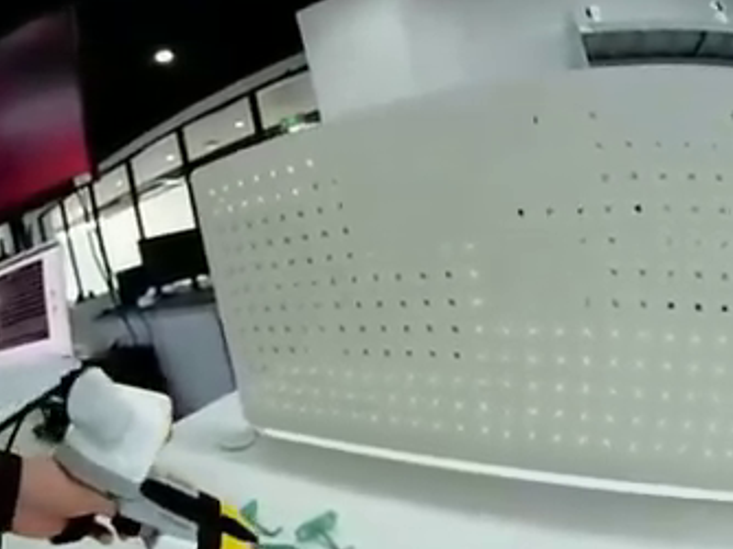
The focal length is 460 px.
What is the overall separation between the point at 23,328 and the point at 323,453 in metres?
0.659

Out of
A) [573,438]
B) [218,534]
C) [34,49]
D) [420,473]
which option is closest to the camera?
[218,534]

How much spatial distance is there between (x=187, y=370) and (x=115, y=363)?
49.6 centimetres

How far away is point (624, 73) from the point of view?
1.035 ft

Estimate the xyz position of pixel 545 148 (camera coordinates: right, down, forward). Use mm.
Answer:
(152, -111, 365)

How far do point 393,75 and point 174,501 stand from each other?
2791 mm

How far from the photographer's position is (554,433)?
401 millimetres

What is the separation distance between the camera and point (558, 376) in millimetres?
393

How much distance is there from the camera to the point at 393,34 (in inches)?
103.46

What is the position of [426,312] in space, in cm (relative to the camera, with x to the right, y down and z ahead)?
(5.9, 3.6, 45.0)

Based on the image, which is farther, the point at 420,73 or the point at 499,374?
the point at 420,73

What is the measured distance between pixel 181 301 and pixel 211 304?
295 millimetres

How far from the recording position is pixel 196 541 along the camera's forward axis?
0.282 m

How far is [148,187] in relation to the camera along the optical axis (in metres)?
4.932

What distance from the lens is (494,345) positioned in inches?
16.55

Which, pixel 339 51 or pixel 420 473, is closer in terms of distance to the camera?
pixel 420 473

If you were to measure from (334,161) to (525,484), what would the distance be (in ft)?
1.225

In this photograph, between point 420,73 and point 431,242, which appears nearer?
point 431,242

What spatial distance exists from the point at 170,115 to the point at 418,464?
469.6 cm

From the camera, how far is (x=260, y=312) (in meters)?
0.560

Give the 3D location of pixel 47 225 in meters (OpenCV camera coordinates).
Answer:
(-4.708, -0.996, 5.830)

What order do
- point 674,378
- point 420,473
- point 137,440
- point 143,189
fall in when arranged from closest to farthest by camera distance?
point 137,440 → point 674,378 → point 420,473 → point 143,189

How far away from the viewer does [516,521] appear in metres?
0.354
